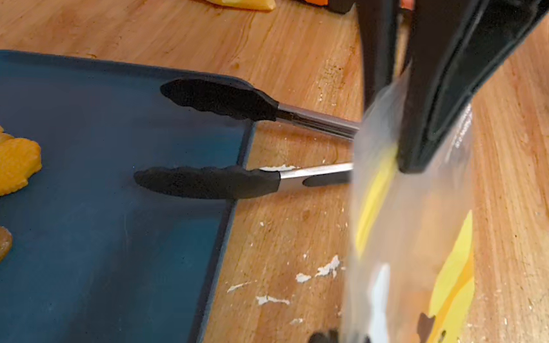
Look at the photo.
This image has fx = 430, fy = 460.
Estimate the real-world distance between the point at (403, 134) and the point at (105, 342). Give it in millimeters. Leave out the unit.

226

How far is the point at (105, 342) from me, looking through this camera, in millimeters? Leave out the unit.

279

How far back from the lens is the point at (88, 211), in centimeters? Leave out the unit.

33.4

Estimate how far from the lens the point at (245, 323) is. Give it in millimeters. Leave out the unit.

286

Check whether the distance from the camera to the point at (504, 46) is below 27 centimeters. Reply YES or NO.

YES

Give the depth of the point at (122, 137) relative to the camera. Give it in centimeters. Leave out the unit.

37.9

